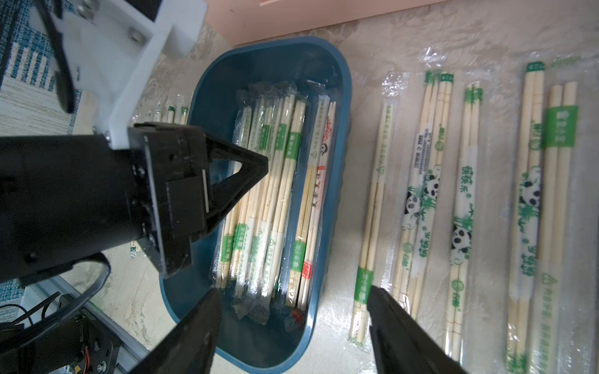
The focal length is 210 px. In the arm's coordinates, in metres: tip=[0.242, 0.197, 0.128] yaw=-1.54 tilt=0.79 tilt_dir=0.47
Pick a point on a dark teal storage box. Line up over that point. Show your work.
Dark teal storage box: at (300, 60)
Going straight down, the gripper lands at: (344, 271)
Error right in the picture ≈ -0.020 m
Error up in the picture ≈ 0.172 m
Picture right, in the arm's axes = (cos(yaw), sin(yaw)) = (cos(-1.54), sin(-1.54)) = (0.031, -1.000)
Picture up, in the arm's axes = (-sin(yaw), cos(yaw)) = (1.000, 0.031)
Move = error right × picture right + error up × picture up = -0.020 × (0.031, -1.000) + 0.172 × (1.000, 0.031) = (0.171, 0.025) m
New position = tip + move = (0.242, 0.197) + (0.171, 0.025) = (0.413, 0.222) m
Distance to move = √(0.171² + 0.025²) = 0.173 m
Lined up to begin with (within 0.02 m)? 0.173 ≥ 0.02, so no
